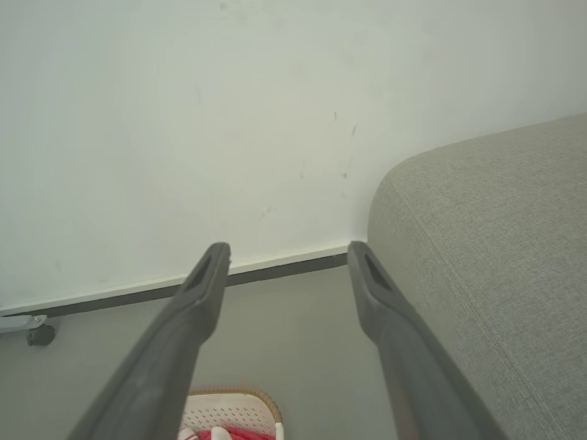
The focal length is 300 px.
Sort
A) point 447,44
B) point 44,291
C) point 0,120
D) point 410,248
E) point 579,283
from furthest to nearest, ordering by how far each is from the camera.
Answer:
1. point 44,291
2. point 0,120
3. point 447,44
4. point 410,248
5. point 579,283

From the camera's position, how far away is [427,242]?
326mm

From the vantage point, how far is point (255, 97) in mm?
550

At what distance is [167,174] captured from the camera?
0.631 metres

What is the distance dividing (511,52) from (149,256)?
85.9cm

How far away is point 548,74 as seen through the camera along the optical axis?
0.515m

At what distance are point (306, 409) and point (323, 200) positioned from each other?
1.353 ft

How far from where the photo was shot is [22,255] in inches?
29.79

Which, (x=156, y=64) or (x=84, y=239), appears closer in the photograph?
(x=156, y=64)

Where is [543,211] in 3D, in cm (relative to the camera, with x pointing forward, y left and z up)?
(27.1, -23.6, 0.8)

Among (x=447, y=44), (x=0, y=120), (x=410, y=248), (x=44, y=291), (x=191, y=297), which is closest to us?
(x=191, y=297)

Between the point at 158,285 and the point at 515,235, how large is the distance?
2.602 ft

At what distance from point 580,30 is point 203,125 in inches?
26.15

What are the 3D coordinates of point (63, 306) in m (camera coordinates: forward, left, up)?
(0.847, 0.674, -0.252)

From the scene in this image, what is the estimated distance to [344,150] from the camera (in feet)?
1.961

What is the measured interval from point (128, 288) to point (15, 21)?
60.2 cm

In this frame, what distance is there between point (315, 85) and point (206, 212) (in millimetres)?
349

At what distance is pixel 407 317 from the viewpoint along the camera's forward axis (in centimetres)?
7.5

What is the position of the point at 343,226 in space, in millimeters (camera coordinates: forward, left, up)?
(693, -118, -15)

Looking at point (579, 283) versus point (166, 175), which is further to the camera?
point (166, 175)

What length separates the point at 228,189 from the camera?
647mm

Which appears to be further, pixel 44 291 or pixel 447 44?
pixel 44 291

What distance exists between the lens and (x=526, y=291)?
22.4cm
